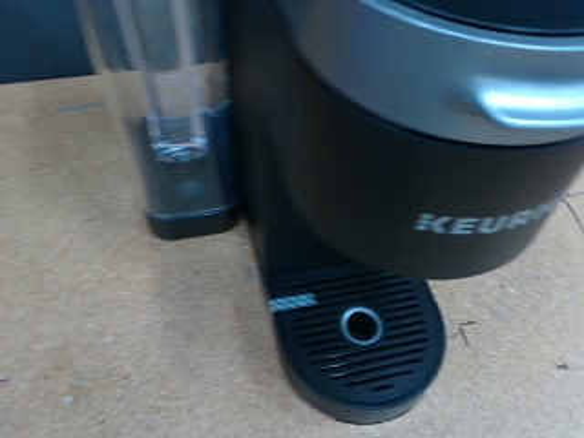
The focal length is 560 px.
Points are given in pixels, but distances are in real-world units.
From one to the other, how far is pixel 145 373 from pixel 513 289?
11.34 inches

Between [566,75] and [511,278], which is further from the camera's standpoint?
[511,278]

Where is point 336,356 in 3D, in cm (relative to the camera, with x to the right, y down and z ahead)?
(2.4, 9.3, 37.6)

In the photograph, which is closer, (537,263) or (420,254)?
(420,254)

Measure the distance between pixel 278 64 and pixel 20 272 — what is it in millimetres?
316

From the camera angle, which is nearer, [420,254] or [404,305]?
[420,254]

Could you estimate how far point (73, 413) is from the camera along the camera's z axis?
14.64 inches

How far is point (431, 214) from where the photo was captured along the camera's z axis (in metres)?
0.19

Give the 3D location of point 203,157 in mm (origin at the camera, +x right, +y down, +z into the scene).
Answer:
(-69, -43, 395)

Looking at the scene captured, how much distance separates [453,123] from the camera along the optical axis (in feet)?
0.50

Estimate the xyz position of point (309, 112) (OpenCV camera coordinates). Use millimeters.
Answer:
(3, -36, 189)

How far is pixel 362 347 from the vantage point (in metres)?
0.38

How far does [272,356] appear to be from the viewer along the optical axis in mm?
403

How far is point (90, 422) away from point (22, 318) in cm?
9.6

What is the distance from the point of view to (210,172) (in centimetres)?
40.8

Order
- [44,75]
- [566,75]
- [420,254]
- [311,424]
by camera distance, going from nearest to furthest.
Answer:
[566,75]
[420,254]
[311,424]
[44,75]

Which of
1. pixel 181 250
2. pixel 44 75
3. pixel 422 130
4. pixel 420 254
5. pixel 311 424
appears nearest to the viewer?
pixel 422 130

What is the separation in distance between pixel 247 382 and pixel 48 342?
0.14 metres

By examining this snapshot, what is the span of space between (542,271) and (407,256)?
0.30 meters

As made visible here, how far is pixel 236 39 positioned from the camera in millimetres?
287

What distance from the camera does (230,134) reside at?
386 millimetres

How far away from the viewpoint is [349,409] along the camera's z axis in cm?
36.0

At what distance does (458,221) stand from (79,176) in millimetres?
386
